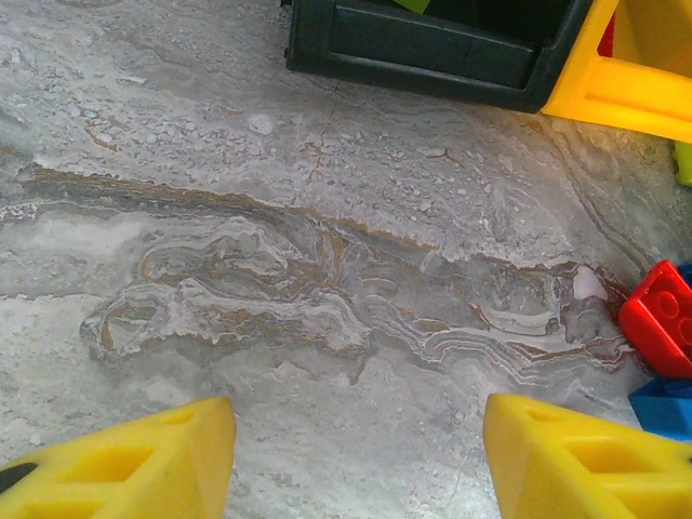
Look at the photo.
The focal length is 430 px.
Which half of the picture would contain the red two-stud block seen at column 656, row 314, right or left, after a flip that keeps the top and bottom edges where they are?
left
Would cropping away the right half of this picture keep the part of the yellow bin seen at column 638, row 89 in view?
no
